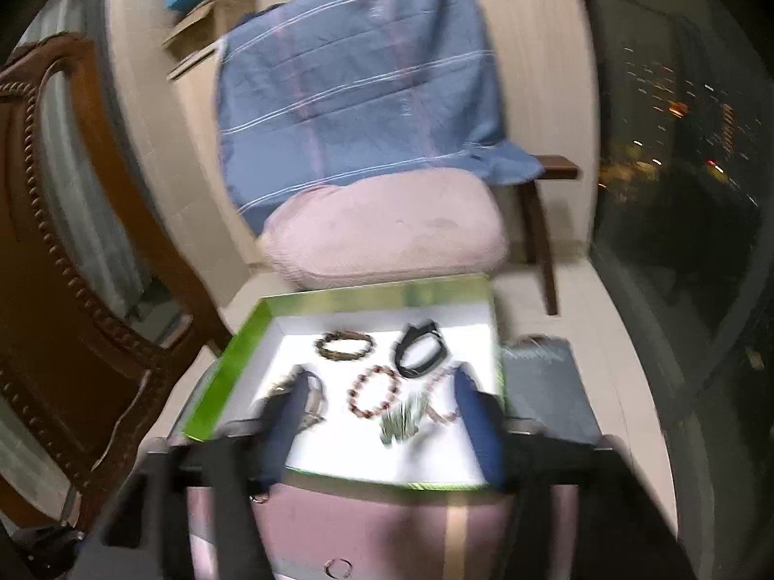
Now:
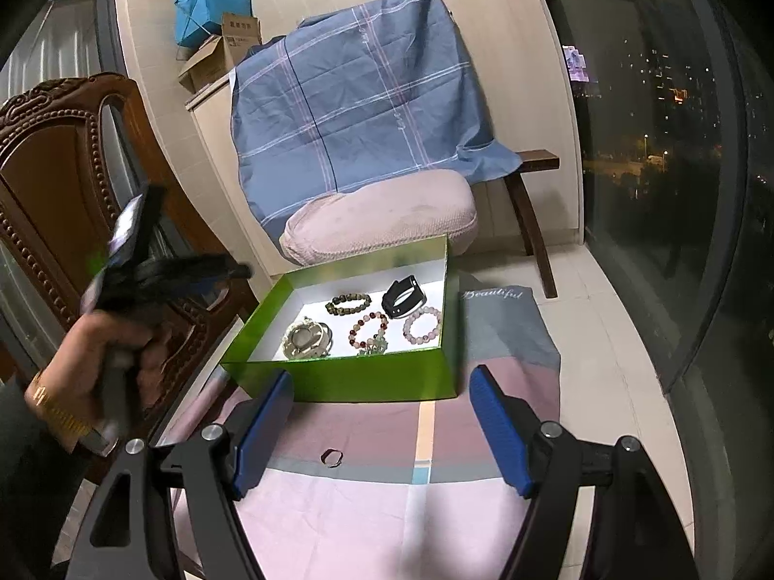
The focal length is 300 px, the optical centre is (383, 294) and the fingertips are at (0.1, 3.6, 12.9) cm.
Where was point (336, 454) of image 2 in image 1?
[344, 564]
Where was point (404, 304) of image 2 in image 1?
[423, 361]
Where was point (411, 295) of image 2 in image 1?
[431, 349]
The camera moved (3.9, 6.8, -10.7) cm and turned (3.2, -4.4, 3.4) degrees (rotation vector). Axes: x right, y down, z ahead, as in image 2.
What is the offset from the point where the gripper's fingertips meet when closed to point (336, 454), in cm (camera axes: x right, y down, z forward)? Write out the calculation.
Same point in image 1: (344, 564)
Lens distortion: too large to triangulate
Depth ≈ 26.0 cm
Right of the camera ≈ -4.5 cm
Down from the camera ≈ 15.6 cm
From the fingertips = (right, down, depth) - fingertips = (-4.5, 15.6, 26.0) - (0.1, 3.6, 12.9) = (-4.6, 12.0, 13.1) cm
Is that point where the fingertips would close? no
